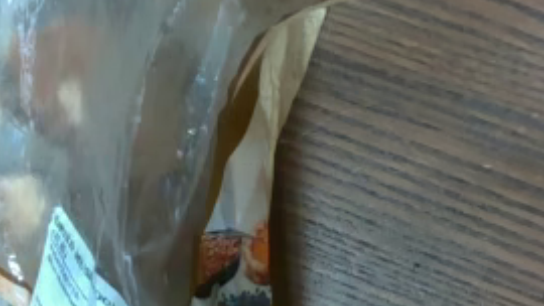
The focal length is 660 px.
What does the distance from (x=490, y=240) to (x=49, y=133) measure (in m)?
0.104

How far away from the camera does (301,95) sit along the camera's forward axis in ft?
0.517

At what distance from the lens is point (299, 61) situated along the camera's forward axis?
0.151 metres

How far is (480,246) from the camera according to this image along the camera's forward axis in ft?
0.523

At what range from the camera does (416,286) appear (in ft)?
0.548

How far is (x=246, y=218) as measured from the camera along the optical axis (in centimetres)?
14.2

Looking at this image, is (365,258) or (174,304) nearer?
(174,304)

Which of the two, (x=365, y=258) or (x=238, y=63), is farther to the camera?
(x=365, y=258)

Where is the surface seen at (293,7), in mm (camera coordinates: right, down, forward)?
(3, -24, 108)

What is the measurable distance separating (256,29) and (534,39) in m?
0.066

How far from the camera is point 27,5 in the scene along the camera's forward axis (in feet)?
0.408

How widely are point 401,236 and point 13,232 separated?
0.093 meters

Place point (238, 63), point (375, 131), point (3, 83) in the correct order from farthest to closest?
point (375, 131)
point (3, 83)
point (238, 63)

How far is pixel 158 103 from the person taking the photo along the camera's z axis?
117 mm

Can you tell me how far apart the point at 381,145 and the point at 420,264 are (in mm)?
33

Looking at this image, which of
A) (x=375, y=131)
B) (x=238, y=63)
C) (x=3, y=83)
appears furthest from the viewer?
(x=375, y=131)

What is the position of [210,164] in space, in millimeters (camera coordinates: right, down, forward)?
(-12, 2, 122)

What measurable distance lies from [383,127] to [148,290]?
0.218 ft

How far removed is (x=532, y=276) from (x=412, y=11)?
2.76 inches

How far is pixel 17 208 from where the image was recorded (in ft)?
0.468

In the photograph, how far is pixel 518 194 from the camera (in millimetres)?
153

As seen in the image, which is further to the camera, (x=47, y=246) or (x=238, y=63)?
(x=47, y=246)

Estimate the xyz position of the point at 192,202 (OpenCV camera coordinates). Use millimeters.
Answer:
(-15, 10, 126)
